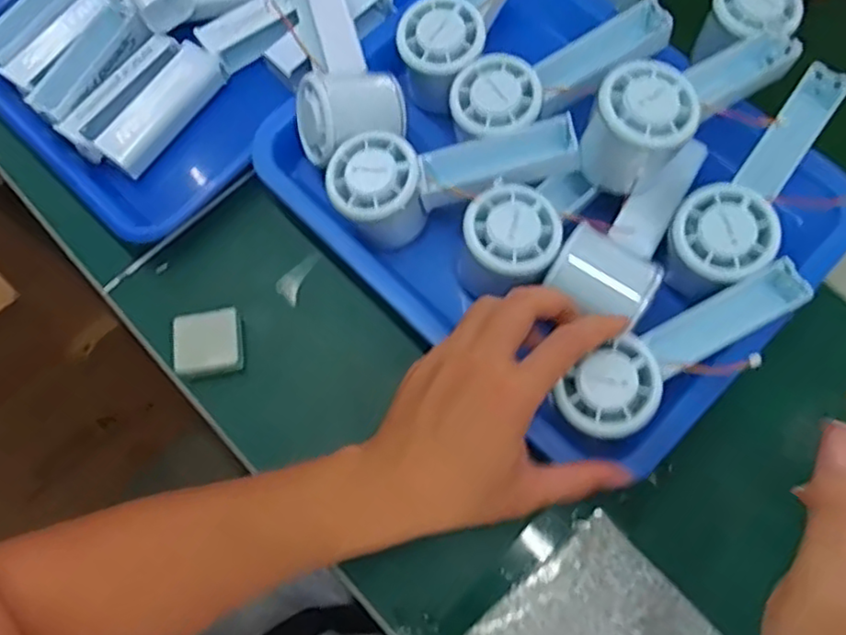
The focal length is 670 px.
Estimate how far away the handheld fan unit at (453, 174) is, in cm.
42.3
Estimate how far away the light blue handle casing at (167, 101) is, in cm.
47.5
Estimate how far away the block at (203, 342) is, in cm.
43.1
